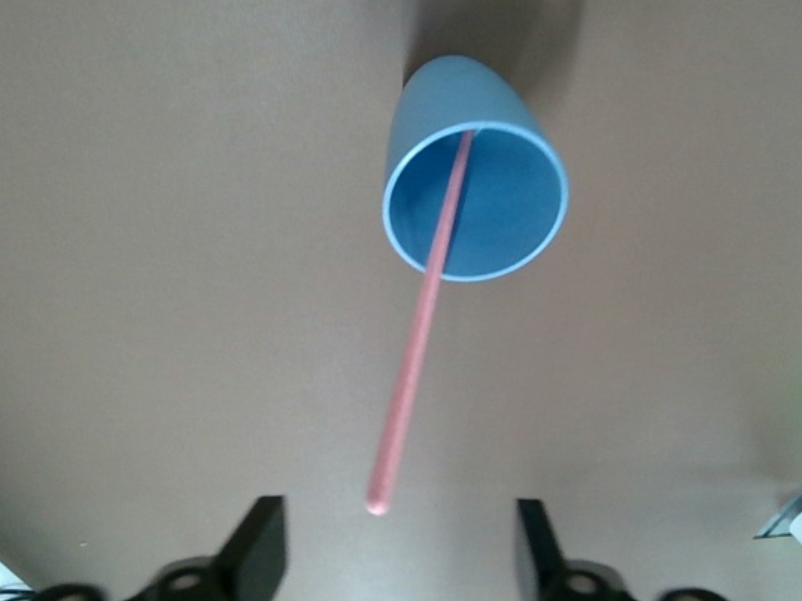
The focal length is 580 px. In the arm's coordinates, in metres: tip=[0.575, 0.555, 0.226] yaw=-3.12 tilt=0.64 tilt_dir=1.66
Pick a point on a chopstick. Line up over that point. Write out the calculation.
Chopstick: pixel (413, 358)
Going straight down, the gripper lands at: (401, 416)
Gap right in the image ≈ 0.005 m
Gap up in the image ≈ 0.001 m
Image right, in the arm's axes = (cos(yaw), sin(yaw)) = (cos(-3.12), sin(-3.12)) = (-1.000, -0.022)
Image up, in the arm's axes = (-sin(yaw), cos(yaw)) = (0.022, -1.000)
Move = gap right × image right + gap up × image up = 0.005 × (-1.000, -0.022) + 0.001 × (0.022, -1.000) = (-0.005, -0.001) m
Target = tip + move = (0.575, 0.555) + (-0.005, -0.001) = (0.570, 0.554) m
Length of the move = √((-0.005)² + (-0.001)²) = 0.005 m
Lined up before the move (within 0.02 m)? 0.005 < 0.02, so yes
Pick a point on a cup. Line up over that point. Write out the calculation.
Cup: pixel (476, 202)
Going straight down, the gripper lands at: (401, 416)
Gap right in the image ≈ 0.040 m
Gap up in the image ≈ -0.001 m
Image right, in the arm's axes = (cos(yaw), sin(yaw)) = (cos(-3.12), sin(-3.12)) = (-1.000, -0.022)
Image up, in the arm's axes = (-sin(yaw), cos(yaw)) = (0.022, -1.000)
Move = gap right × image right + gap up × image up = 0.040 × (-1.000, -0.022) + (-0.001) × (0.022, -1.000) = (-0.040, 0.000) m
Target = tip + move = (0.575, 0.555) + (-0.040, 0.000) = (0.535, 0.555) m
Length of the move = √((-0.040)² + 0.000²) = 0.040 m
Lined up before the move (within 0.02 m)? 0.040 ≥ 0.02, so no
